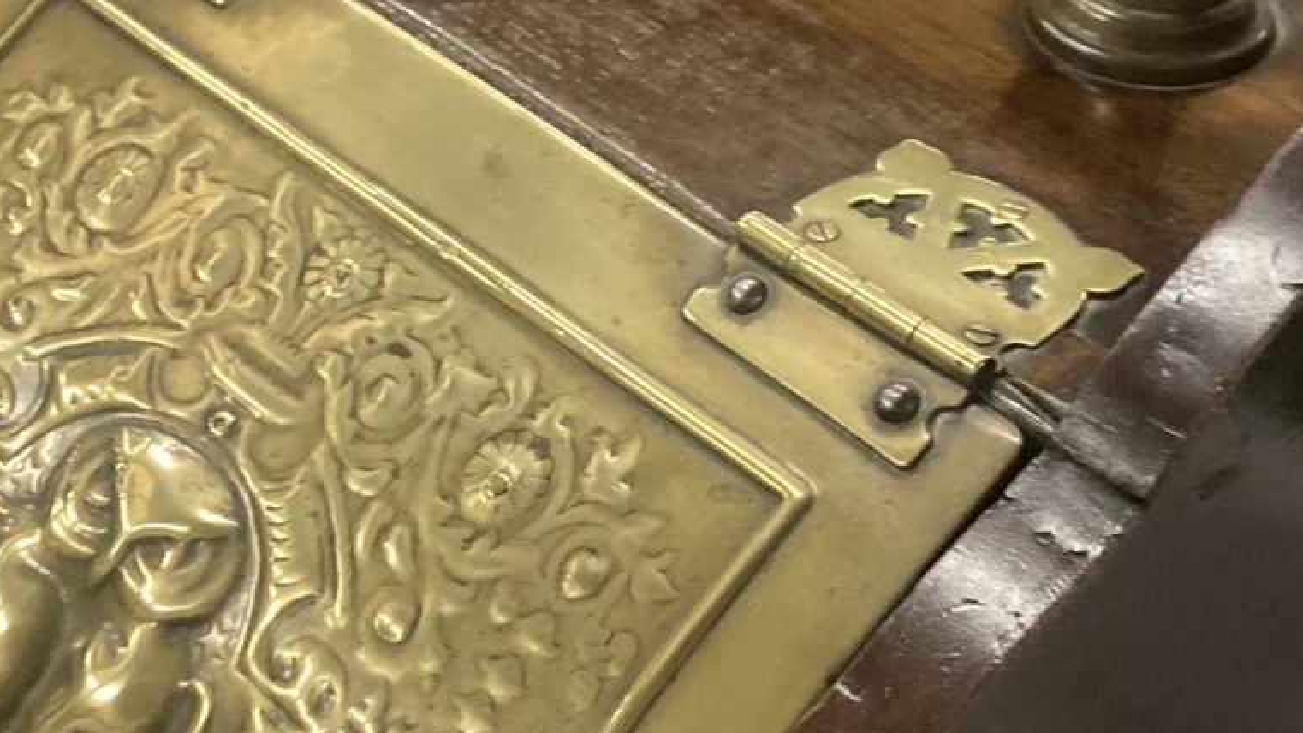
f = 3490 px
Query: For the brass hinge plate at (899, 293), is its width over 10cm? Return a boolean.
Result: False
Query: Work out how far the brass hinge plate at (899, 293) is from the camera's viewpoint. Roughly is fine.
Result: I'd estimate 60cm.
Query: Next, the distance between the brass front panel at (156, 711) and the brass hinge plate at (899, 293). Roughly is fine.
Result: Best guess: 15cm.
